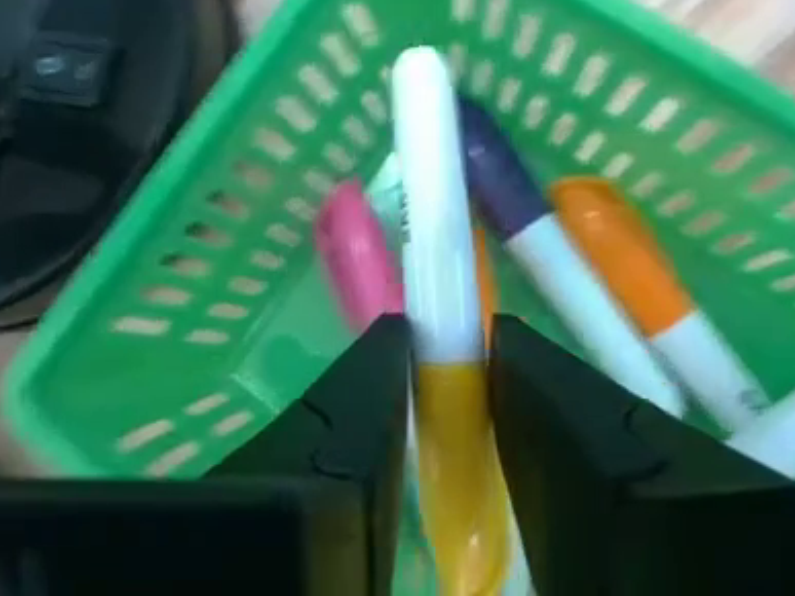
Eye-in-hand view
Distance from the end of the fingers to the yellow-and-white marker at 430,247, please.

The fingertips are 19 millimetres from the yellow-and-white marker at 430,247.

